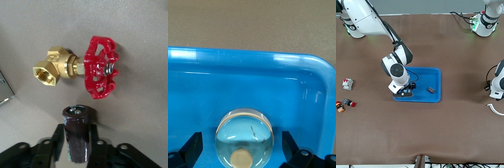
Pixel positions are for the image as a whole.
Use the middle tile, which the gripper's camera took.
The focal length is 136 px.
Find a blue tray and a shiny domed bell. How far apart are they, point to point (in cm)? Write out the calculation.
Blue tray: pixel (243, 59), depth ≈ 11.5 cm
Shiny domed bell: pixel (244, 134), depth ≈ 12.3 cm
Difference across the image ≈ 6.6 cm
Depth difference = 12.3 - 11.5 = 0.8 cm
Distance = √(difference across the image² + depth difference²) = √(6.6² + 0.8²) = 6.6 cm
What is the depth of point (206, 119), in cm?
15.6
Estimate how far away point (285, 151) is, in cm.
13.3
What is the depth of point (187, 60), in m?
0.115
